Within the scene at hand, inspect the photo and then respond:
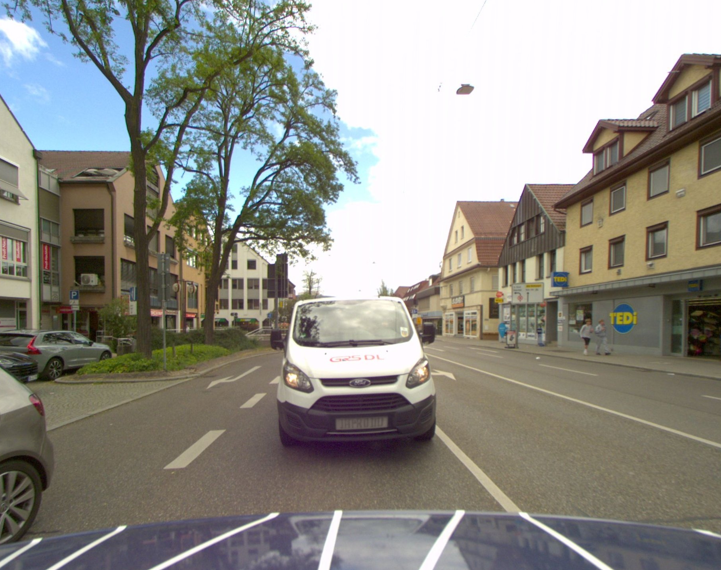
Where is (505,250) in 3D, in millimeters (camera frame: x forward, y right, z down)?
(30946, 11692, -2644)

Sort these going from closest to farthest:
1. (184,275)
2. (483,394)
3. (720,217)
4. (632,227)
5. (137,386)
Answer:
(483,394)
(137,386)
(720,217)
(632,227)
(184,275)

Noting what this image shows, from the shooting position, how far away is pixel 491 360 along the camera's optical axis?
1522 centimetres

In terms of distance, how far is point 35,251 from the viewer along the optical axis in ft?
66.9

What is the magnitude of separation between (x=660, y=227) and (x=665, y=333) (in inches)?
178

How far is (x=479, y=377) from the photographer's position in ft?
34.1

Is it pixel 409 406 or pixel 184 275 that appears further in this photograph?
pixel 184 275

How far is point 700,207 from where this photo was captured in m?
15.1

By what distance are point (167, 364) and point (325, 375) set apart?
1074 cm

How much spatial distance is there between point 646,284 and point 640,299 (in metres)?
1.75

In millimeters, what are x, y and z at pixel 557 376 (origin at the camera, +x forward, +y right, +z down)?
(10816, 5801, 2760)

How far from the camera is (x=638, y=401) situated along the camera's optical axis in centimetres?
738

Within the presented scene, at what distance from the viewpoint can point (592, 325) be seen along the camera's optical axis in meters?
17.1

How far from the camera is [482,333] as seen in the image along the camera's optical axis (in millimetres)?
35103

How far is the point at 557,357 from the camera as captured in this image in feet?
57.0

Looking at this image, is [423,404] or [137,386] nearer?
[423,404]

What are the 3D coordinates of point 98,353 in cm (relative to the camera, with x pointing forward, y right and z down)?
(1341, -1040, 271)

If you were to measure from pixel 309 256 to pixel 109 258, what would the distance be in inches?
566

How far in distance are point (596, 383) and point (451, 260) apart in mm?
37001

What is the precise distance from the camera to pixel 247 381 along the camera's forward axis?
35.2 feet

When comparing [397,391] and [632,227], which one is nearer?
[397,391]

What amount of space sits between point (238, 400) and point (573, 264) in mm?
21280

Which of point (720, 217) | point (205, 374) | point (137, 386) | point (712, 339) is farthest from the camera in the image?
point (712, 339)
